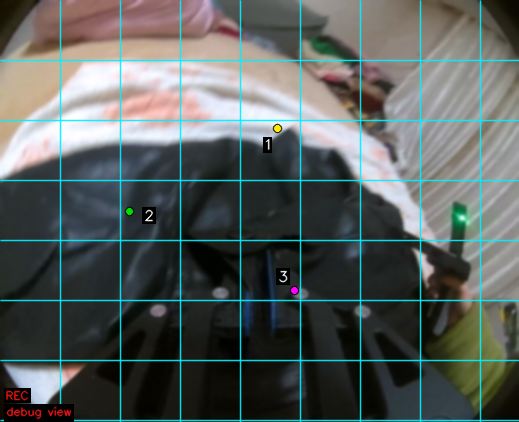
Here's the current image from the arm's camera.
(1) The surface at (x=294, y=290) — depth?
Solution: 8 cm
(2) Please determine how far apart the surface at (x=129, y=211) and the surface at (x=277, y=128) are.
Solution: 29 cm
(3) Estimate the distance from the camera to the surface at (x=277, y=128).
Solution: 33 cm
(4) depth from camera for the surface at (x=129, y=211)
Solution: 12 cm
